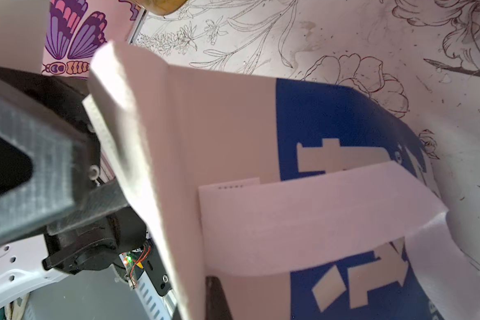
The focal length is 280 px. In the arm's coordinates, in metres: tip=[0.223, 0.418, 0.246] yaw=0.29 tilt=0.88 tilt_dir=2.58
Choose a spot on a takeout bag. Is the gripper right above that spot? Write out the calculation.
Takeout bag: at (274, 177)
Going straight down, the gripper lands at: (346, 224)
Gap right in the picture: about 0.018 m, after correcting for the viewing angle (in raw pixels, the point is left of the landing spot)
Gap up in the picture: about 0.039 m
Picture right, in the arm's axes = (cos(yaw), sin(yaw)) = (cos(0.29), sin(0.29)) = (0.958, 0.286)
Picture up, in the arm's axes = (-sin(yaw), cos(yaw)) = (-0.286, 0.958)
Move = gap right * picture right + gap up * picture up = 0.018 * (0.958, 0.286) + 0.039 * (-0.286, 0.958) = (0.006, 0.043) m
Target = tip + move = (0.223, 0.418) + (0.006, 0.043) = (0.229, 0.461) m
Distance to move = sqrt(0.006^2 + 0.043^2) = 0.043 m
Lined up (within 0.02 m)? 0.043 >= 0.02, so no
